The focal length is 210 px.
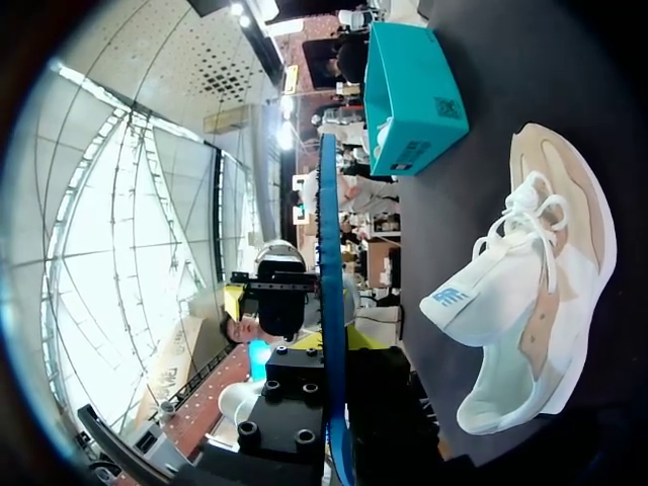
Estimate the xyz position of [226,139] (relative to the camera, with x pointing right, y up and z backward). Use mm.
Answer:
(-3477, 3393, -5278)

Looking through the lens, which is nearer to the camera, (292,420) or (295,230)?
(292,420)

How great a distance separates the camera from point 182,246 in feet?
14.394

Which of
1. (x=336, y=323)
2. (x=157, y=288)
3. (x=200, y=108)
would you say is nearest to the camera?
(x=336, y=323)

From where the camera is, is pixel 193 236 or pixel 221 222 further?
pixel 221 222

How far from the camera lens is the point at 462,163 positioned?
324mm

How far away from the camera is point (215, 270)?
5492mm

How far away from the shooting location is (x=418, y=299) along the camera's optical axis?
0.637m

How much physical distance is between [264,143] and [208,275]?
4.160m

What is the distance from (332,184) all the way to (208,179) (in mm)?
6857

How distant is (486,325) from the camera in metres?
0.087

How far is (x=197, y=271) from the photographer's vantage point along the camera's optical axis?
15.835ft

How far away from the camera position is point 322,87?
16.313 feet

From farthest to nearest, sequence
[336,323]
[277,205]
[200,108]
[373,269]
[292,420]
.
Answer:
[277,205], [200,108], [373,269], [336,323], [292,420]

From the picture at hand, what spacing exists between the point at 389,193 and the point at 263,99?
5.488 m

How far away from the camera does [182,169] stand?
4.276m

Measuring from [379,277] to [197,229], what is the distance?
504.1cm

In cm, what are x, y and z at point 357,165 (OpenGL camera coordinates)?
(27.0, 119.3, -287.3)

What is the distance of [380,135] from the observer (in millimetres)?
475

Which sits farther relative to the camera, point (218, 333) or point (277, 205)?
point (277, 205)

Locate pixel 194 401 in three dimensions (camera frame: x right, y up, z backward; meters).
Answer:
(-2.322, -2.455, -2.164)

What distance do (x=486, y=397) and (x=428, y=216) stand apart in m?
0.479

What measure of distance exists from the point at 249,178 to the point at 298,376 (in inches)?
281.32
